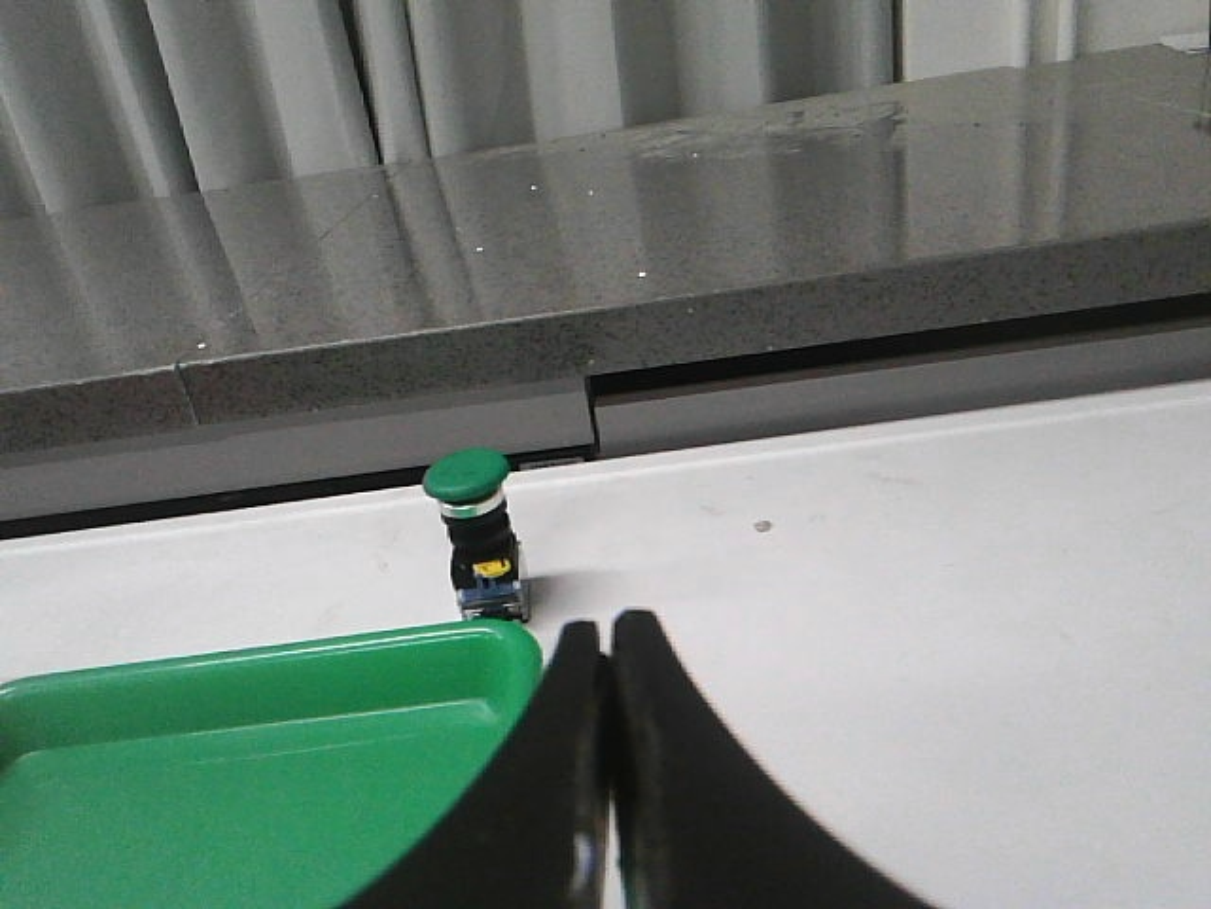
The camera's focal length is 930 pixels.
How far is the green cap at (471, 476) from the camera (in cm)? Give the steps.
Physical size: about 3.6 cm
Edge pixels: (424, 476), (506, 476)
Apparent size = 506 - 424 = 82 px
Depth = focal length * physical size / apparent size = 930 * 3.6 / 82 = 40.8 cm
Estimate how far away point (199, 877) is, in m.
0.332
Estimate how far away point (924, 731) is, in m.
0.342
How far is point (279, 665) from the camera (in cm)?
39.3
